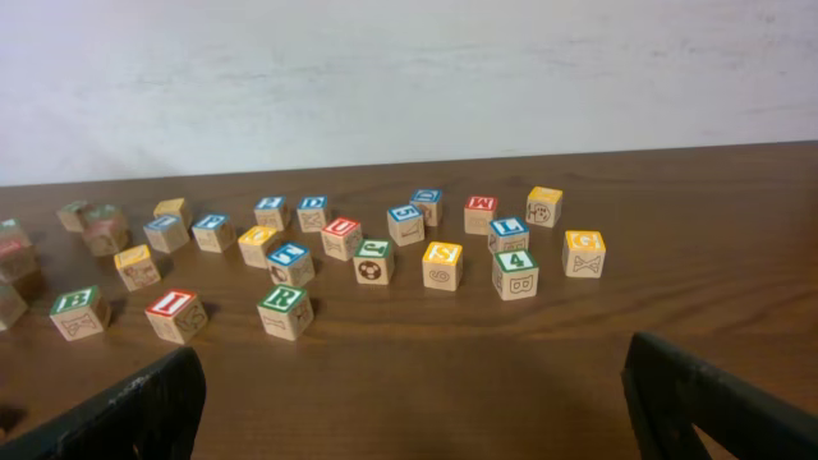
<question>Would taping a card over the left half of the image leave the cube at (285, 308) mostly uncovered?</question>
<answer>no</answer>
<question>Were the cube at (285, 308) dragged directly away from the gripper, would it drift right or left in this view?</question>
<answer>left</answer>
